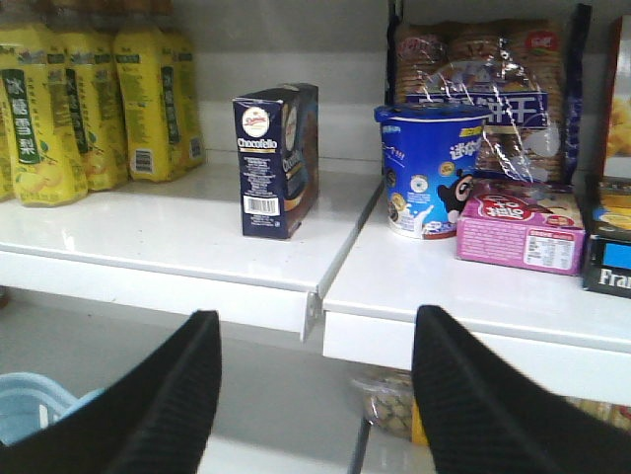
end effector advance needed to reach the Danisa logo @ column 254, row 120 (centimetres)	29.4
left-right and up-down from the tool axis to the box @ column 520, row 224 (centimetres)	right: 15.2, then down: 6.0
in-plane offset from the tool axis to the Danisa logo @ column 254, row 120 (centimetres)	left: 4.7, then up: 0.6
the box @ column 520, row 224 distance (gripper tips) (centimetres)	28.4
